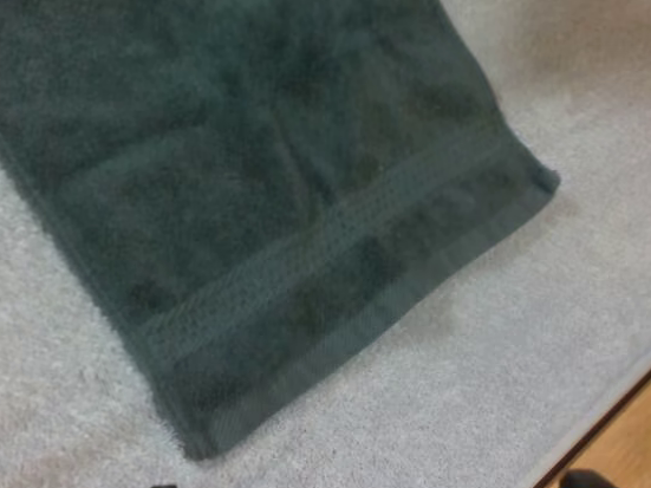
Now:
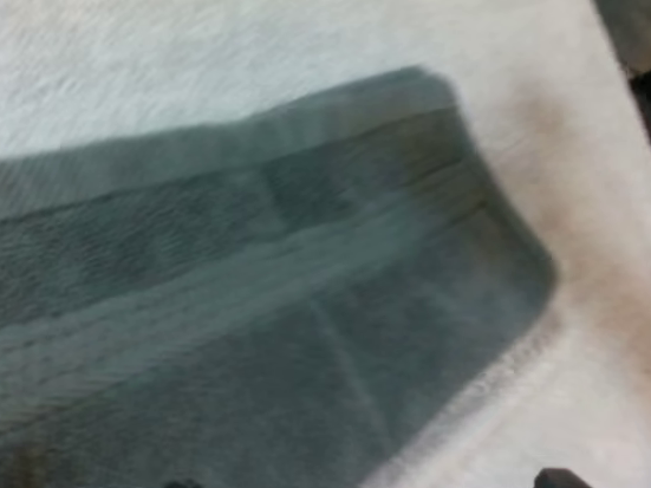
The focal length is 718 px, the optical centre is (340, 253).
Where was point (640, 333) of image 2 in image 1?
[626, 161]
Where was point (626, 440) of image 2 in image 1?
[604, 246]
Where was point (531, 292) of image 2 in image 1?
[485, 136]
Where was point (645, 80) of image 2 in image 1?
out of view
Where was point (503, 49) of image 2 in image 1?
out of view
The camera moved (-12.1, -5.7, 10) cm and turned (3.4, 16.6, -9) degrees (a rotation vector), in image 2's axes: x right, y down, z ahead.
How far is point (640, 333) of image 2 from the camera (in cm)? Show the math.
Match in image 1: (626, 161)
Lens distortion: small
With the camera's turn undone = (626, 161) rotated by (-3.4, -16.6, 9) degrees = (411, 236)
Shift in x = 411 - 640 = -229 px
Pixels from centre = 411 - 340 = 71 px
Depth = (focal length × move right - pixels from centre × move ahead) / shift = (718 × (-12.1) - 71 × 10) / (-229) = (-8687.8 - 710) / (-229) = -9397.8 / (-229) = 41.0 cm
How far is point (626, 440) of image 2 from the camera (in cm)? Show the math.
Match in image 1: (604, 246)
Lens distortion: small
With the camera's turn undone = (604, 246) rotated by (-3.4, -16.6, 9) degrees = (381, 311)
Shift in x = 381 - 626 = -245 px
Pixels from centre = 381 - 340 = 41 px
Depth = (focal length × move right - pixels from centre × move ahead) / shift = (718 × (-12.1) - 41 × 10) / (-245) = (-8687.8 - 410) / (-245) = -9097.8 / (-245) = 37.1 cm
